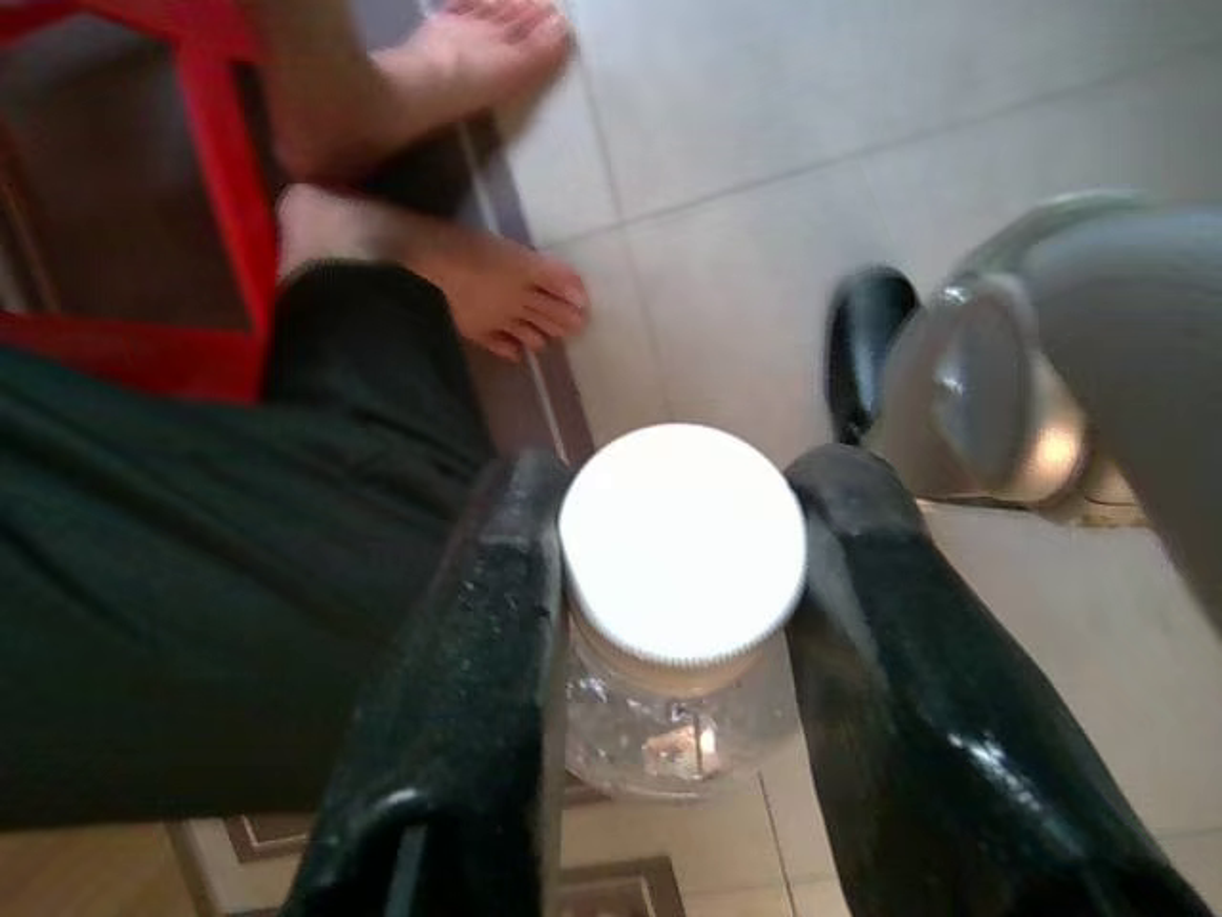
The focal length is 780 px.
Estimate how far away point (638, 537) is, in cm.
8.1
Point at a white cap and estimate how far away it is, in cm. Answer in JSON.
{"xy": [680, 524], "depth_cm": 8.2}
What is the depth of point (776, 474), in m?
0.085
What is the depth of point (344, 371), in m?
0.374
